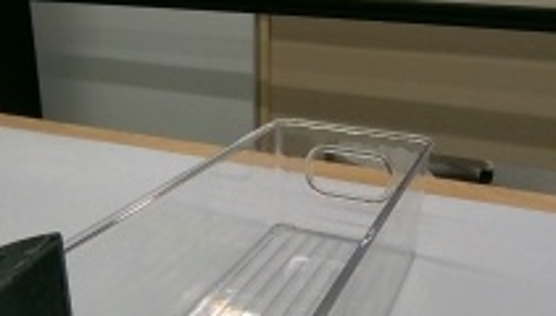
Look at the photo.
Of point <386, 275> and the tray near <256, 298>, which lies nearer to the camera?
Point <386, 275>.
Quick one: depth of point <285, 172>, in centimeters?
About 36 cm.
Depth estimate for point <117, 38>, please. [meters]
About 1.75 m.
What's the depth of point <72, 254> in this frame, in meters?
About 0.20 m.
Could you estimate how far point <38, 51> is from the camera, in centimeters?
About 188 cm.
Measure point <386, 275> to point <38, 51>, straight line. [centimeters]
About 186 cm.
